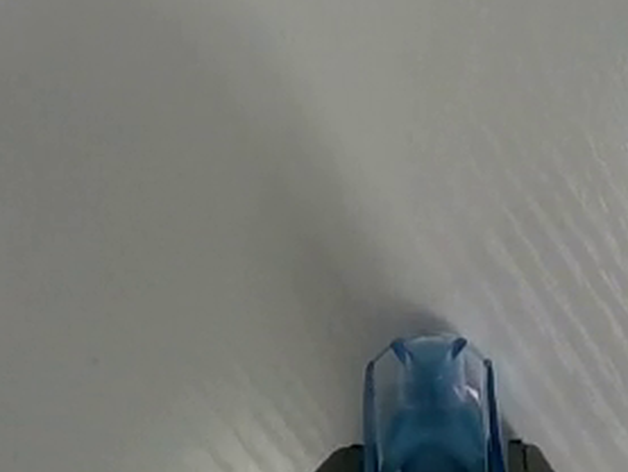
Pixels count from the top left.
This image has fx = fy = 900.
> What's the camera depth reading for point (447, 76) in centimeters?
around 14 cm
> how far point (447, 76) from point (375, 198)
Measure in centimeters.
around 2 cm
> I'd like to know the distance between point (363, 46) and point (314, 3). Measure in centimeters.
around 1 cm
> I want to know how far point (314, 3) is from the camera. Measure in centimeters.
around 15 cm
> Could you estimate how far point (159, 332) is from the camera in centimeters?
around 16 cm
